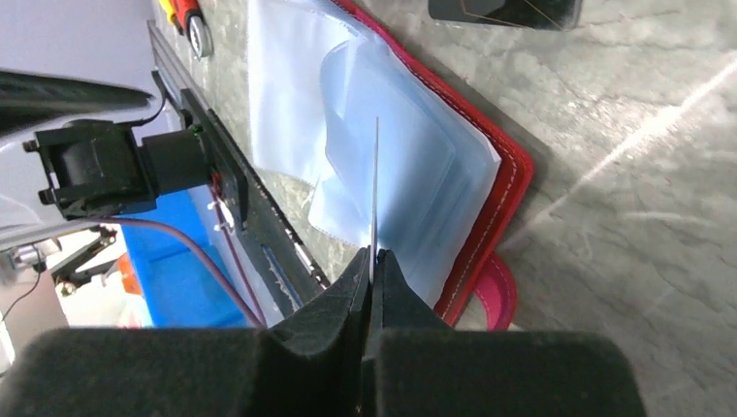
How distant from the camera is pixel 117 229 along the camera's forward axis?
4.341ft

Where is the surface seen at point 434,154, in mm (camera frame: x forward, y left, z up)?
(138, -22, 18)

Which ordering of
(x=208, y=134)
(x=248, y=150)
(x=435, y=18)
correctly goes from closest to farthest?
(x=435, y=18) → (x=248, y=150) → (x=208, y=134)

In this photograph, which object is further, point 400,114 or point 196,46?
point 196,46

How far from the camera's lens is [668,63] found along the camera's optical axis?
0.082 m

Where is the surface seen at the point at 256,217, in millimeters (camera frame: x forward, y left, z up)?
(405, 105, -9)

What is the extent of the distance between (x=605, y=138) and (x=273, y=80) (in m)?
0.145

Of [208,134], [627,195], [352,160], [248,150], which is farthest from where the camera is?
[208,134]

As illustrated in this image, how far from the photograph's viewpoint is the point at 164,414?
1.19 inches

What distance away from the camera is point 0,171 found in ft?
1.163

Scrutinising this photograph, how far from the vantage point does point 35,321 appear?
89.2 cm

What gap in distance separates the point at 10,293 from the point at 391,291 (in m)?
1.057

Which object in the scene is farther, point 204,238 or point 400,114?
point 204,238

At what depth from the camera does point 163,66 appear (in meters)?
0.627

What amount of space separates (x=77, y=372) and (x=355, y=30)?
0.149m

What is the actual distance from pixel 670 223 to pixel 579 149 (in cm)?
2.7

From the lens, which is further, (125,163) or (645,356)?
(125,163)

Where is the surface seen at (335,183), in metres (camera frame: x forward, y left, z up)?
(0.190, 0.015, 0.011)

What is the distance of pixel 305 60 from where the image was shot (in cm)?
18.1

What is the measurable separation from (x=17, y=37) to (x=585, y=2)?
70.7cm

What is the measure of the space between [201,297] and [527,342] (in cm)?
64.3

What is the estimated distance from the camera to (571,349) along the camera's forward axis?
0.103 ft

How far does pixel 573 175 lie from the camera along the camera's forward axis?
0.108 m
